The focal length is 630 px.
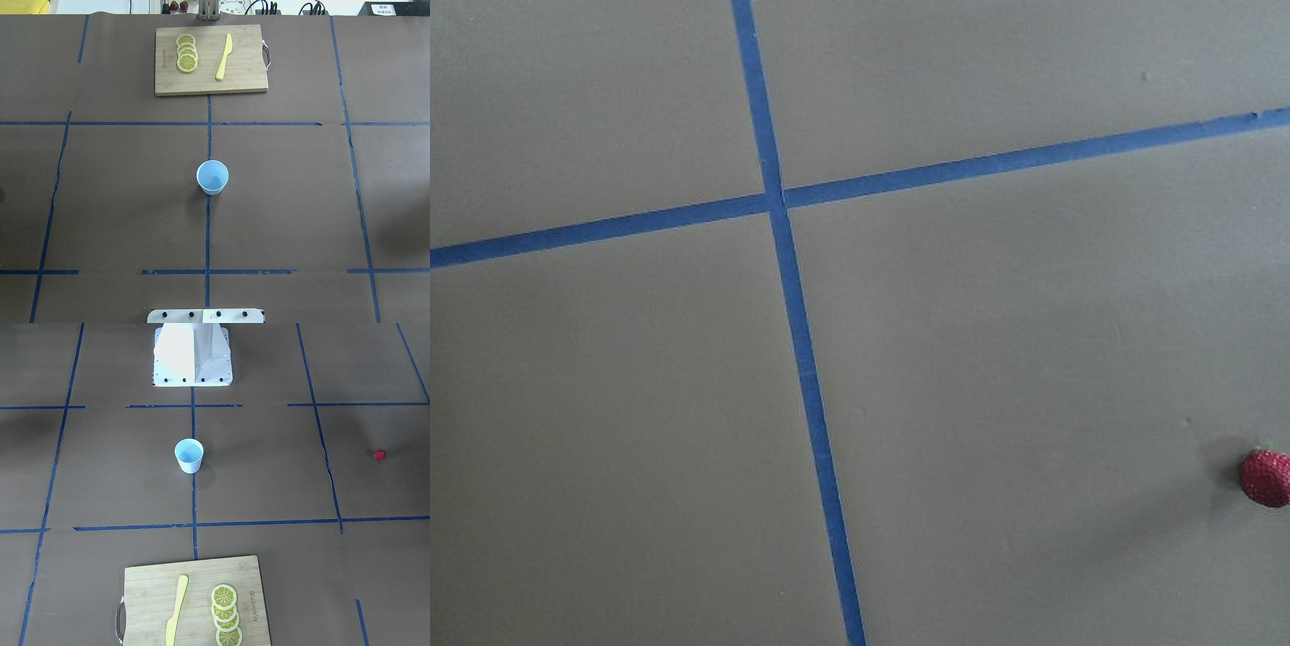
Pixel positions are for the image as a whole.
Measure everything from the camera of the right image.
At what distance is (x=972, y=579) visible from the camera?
353mm

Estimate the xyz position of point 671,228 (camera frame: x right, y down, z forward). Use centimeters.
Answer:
(-9.9, -5.1, 32.6)

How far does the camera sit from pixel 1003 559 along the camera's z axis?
0.353m

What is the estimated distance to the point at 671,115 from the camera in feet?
1.052

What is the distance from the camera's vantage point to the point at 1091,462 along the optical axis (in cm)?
35.1

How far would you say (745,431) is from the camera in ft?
1.106

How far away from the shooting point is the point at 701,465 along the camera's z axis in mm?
337

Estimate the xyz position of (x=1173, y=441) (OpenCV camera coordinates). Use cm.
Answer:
(17.7, 6.4, 35.3)

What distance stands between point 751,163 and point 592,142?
0.082 metres

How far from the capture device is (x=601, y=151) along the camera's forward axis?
320 mm

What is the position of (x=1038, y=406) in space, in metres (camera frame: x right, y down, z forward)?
(0.098, 0.044, 0.346)

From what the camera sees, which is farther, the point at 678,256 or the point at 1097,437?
the point at 1097,437

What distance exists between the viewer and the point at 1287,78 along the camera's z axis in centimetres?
33.8

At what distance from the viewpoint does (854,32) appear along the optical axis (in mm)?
323

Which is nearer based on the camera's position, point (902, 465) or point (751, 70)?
point (751, 70)

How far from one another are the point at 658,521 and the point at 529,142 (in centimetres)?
20.9

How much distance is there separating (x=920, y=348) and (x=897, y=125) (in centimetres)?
11.9

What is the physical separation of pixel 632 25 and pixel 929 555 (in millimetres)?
322

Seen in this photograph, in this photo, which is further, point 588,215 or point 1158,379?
point 1158,379

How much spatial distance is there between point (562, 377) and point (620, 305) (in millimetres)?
49
